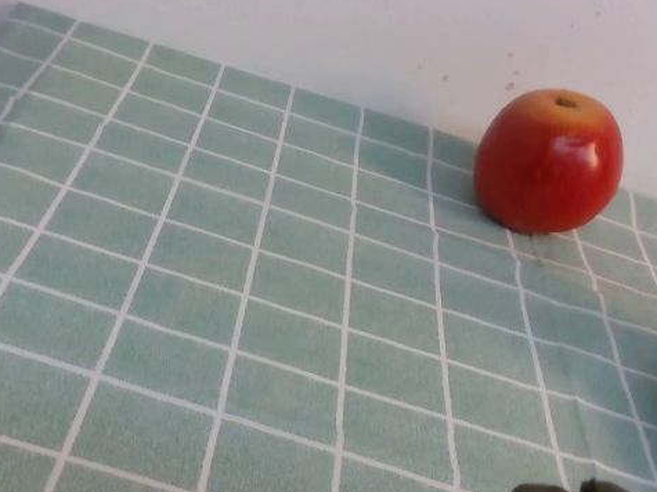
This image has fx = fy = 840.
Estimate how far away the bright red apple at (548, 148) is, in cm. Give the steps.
Real span ~ 7.8 cm
Opposite edges: (548, 90), (548, 232)
Span in the image = 232 - 90 = 142 px
Depth = focal length * real span / span in the image = 840 * 7.8 / 142 = 46.1 cm
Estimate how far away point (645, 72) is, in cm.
53.3
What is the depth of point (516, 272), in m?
0.455
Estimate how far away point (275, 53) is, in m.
0.545
